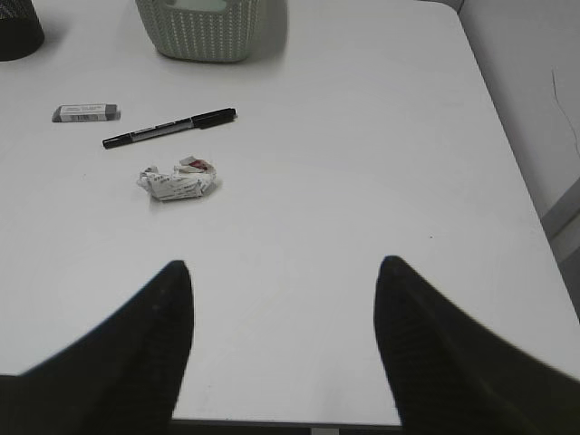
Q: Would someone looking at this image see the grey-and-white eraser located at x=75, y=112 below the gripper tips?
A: No
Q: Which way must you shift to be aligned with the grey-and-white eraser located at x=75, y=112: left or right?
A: Left
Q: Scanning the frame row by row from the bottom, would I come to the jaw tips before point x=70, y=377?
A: No
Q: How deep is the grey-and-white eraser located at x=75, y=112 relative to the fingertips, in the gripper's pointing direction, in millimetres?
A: 358 millimetres
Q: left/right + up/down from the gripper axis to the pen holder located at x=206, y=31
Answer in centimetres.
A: Left 8 centimetres, up 4 centimetres
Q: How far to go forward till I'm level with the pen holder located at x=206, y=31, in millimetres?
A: 429 millimetres
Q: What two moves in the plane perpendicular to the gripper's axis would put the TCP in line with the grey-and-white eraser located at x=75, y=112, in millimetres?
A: Left 208 millimetres, down 33 millimetres
